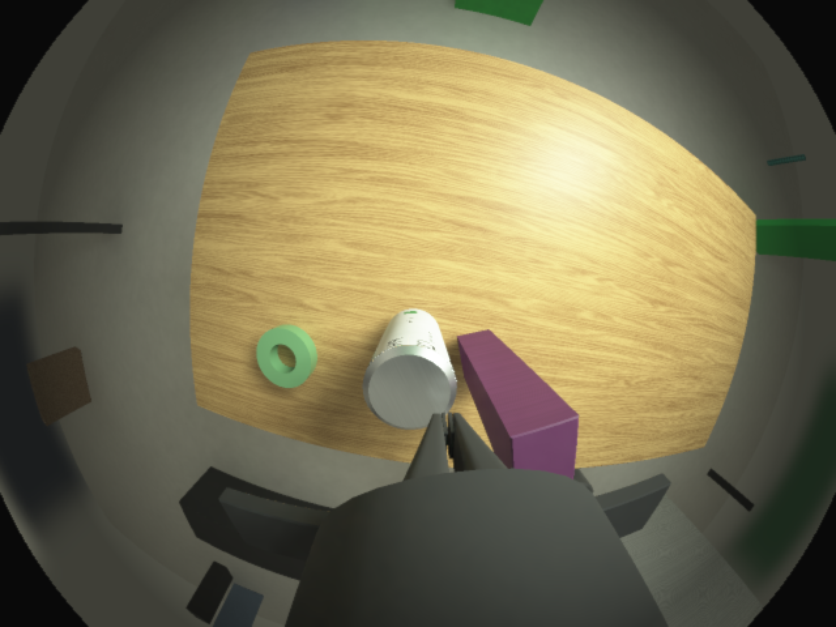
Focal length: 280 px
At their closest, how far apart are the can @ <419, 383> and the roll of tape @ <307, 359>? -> About 78 mm
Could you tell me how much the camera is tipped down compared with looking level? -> About 80°
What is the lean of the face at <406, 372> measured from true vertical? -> About 90°
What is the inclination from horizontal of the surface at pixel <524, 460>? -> About 0°
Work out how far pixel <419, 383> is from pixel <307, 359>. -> About 163 mm
